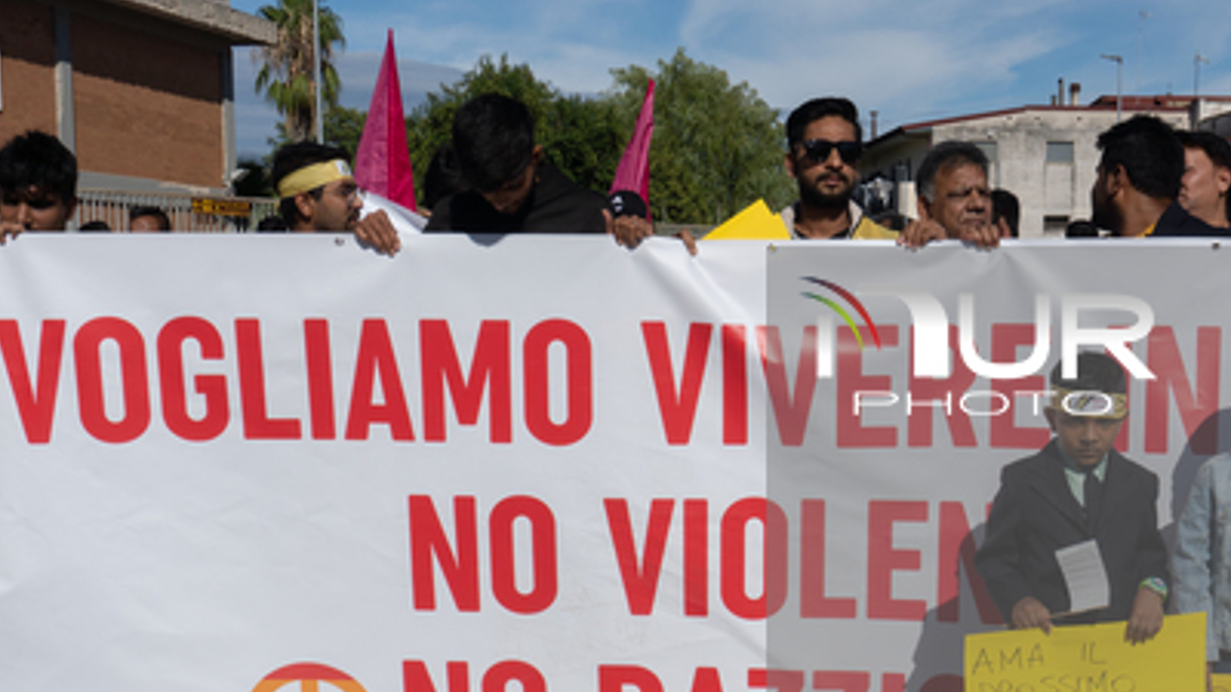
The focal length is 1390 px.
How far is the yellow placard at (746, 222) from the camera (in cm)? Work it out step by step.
Endpoints: (702, 238), (791, 238)
Physical size ≈ 29.4 cm
Size in pixels = 791 - 702 = 89 px
Distance from the camera = focal length × physical size / size in pixels = 1390 × 29.4 / 89 = 459.2 cm
